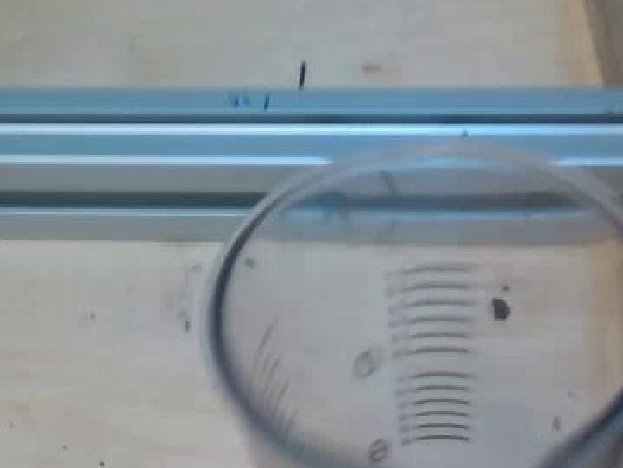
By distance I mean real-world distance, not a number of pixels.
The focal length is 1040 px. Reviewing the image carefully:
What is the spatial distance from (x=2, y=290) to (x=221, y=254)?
0.189 feet

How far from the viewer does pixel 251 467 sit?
23.2 centimetres

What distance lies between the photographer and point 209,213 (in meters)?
0.274

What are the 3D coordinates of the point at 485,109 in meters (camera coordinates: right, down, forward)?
(0.045, -0.032, 0.272)

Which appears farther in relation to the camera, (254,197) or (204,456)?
(254,197)

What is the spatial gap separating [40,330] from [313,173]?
7.9 cm

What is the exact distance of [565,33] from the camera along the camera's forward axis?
0.338 m

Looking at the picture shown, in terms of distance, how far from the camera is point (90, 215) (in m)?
0.274

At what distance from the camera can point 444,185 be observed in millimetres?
262

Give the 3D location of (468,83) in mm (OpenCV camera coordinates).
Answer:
(48, -46, 321)

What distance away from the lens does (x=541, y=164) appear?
0.261m

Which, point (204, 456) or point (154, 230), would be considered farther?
point (154, 230)

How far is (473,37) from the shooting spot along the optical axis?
0.337 m

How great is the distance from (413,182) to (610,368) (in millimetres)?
64

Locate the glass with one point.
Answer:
(442,399)

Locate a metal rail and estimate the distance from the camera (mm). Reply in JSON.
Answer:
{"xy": [130, 139], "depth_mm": 268}

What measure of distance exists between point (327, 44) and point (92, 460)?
16.1 centimetres

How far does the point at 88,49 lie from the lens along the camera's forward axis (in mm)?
334
